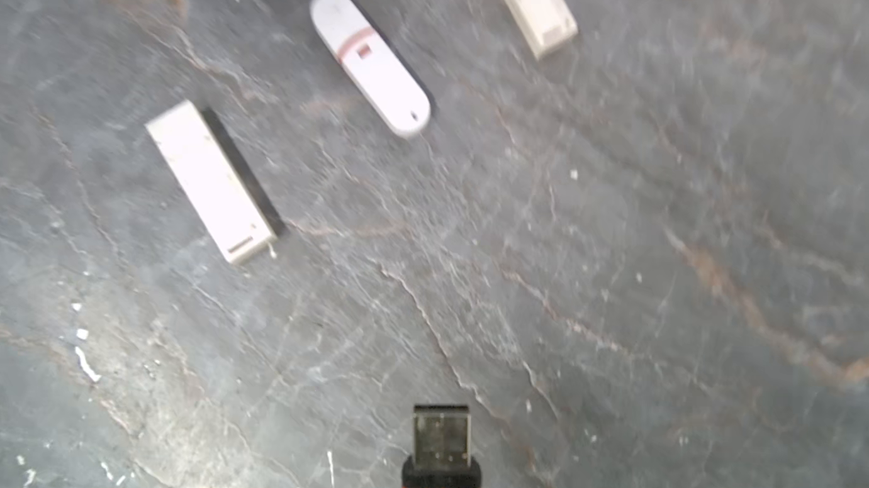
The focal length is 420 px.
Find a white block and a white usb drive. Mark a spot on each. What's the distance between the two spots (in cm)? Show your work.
White block: at (226, 208), depth ≈ 15.1 cm
White usb drive: at (381, 77), depth ≈ 16.1 cm
Difference in the image plane ≈ 7.3 cm
Depth difference = 16.1 - 15.1 = 1.0 cm
Distance = sqrt(difference in the image plane^2 + depth difference^2) = sqrt(7.3^2 + 1.0^2) = 7.4 cm
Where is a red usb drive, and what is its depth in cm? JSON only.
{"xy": [440, 475], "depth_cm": 8.6}
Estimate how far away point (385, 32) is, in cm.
17.1
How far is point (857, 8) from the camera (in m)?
0.194
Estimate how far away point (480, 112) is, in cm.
17.2
